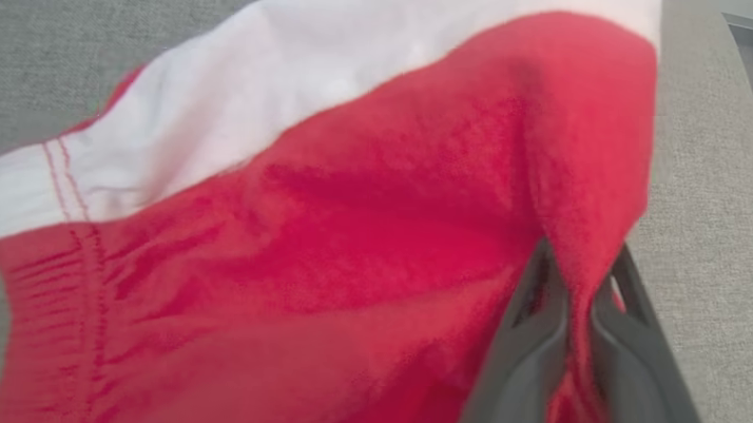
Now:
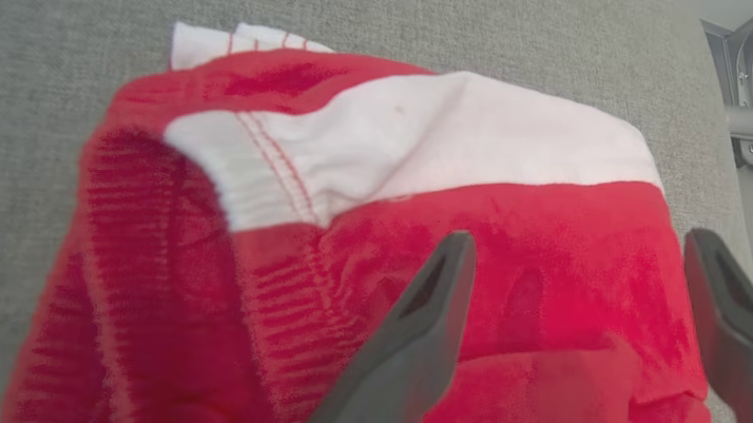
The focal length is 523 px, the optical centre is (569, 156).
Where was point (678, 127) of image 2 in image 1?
[698, 115]
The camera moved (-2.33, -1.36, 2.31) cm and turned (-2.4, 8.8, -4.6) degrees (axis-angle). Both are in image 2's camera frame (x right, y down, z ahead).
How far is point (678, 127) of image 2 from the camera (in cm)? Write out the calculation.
Same point in image 1: (698, 115)
Lens distortion: small
Corrected for the turn = (698, 115) rotated by (2.4, -8.8, 4.6) degrees = (619, 101)
Disparity in x = 619 - 678 = -59 px
Pixels from centre = 619 - 569 = 50 px
Depth = (focal length * move right - pixels from centre * move ahead) / disparity = (523 * (-2.33) - 50 * 2.31) / (-59) = (-1218.59 - 115.5) / (-59) = -1334.09 / (-59) = 22.6 cm
